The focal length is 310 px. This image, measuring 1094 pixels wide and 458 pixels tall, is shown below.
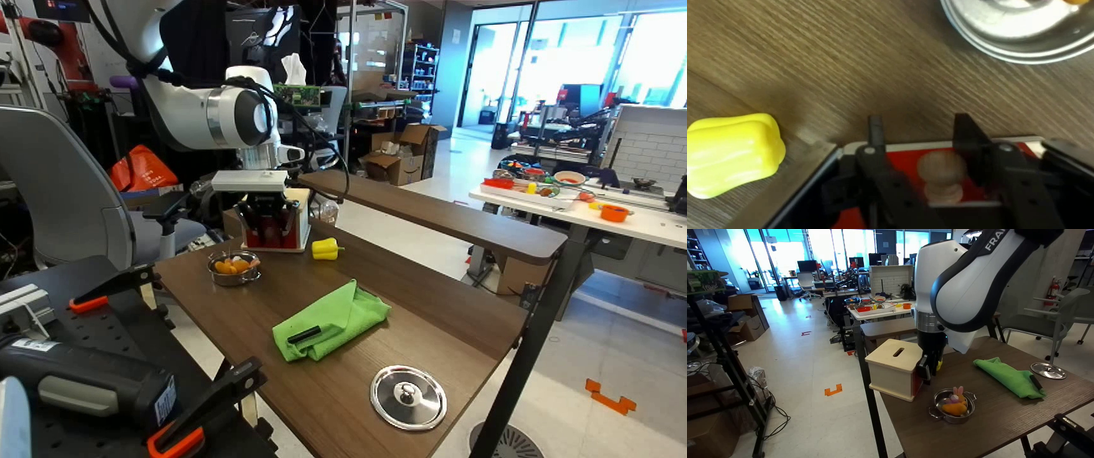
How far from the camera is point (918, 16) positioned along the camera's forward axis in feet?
0.605

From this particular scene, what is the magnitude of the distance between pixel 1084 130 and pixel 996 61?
75 mm

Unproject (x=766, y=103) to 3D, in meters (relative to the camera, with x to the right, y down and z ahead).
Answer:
(-0.086, -0.008, 0.209)

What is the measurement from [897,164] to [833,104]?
0.060 metres

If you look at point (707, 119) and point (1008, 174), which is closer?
point (1008, 174)

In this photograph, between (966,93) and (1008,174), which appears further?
(966,93)

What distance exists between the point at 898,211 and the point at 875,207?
0.064ft

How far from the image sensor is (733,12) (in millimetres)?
186

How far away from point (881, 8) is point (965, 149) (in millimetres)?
95

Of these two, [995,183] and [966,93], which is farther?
[966,93]

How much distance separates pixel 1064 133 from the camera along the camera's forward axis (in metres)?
0.210

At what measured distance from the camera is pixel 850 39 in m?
0.191

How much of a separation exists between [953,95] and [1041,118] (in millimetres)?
58

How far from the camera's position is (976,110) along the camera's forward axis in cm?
20.6

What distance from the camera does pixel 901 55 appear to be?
0.194 meters

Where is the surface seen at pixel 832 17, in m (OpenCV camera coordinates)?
(-0.035, -0.060, 0.186)

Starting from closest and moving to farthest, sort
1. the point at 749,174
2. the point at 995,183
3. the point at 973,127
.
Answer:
the point at 995,183, the point at 973,127, the point at 749,174

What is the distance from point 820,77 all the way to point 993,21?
111 millimetres

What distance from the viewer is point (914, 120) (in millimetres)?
211

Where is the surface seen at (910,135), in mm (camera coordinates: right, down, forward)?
(14, 14, 215)

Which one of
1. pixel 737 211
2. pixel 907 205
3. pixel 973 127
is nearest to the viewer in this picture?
pixel 907 205

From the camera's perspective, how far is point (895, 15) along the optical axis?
0.184m

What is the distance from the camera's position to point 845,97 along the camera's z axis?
0.206 m
